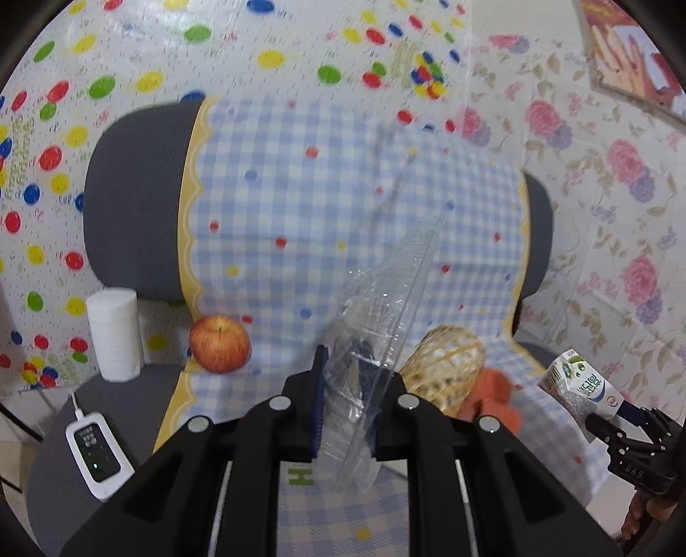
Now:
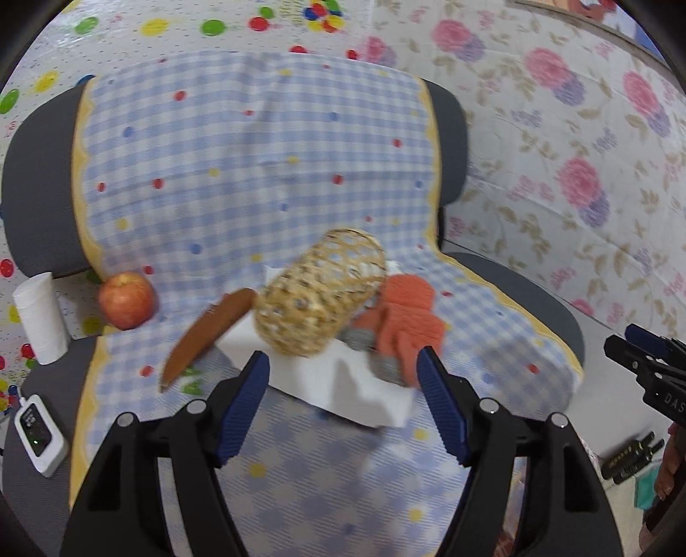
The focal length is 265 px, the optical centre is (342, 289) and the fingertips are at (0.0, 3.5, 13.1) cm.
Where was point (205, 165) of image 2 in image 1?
[333, 236]
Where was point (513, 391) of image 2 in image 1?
[561, 478]
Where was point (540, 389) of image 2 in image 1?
[579, 477]
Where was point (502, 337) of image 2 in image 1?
[559, 430]
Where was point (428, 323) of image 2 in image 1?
[509, 417]
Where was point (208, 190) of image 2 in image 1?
[331, 262]
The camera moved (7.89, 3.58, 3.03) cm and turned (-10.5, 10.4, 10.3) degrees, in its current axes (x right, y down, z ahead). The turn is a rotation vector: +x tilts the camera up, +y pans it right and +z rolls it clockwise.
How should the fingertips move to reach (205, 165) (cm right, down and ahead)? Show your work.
Same point in image 1: (333, 236)
Lens distortion: too large to triangulate
Depth ≈ 25.4 cm
Right of the camera ≈ -16.0 cm
Down from the camera ≈ -14.4 cm
Offset = (right, down, depth) − fingertips = (-16.0, -14.4, 25.4) − (0.0, 3.5, 13.1) = (-16.0, -17.9, 12.3) cm
Between the fingers? no
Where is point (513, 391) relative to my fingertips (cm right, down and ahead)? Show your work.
Same point in image 1: (561, 478)
Lens distortion: too large to triangulate
Depth ≈ 21.6 cm
Right of the camera ≈ 17.7 cm
Down from the camera ≈ 10.6 cm
Offset = (right, down, depth) − fingertips = (17.7, 10.6, 21.6) − (0.0, 3.5, 13.1) = (17.7, 7.1, 8.5) cm
Between the fingers? no
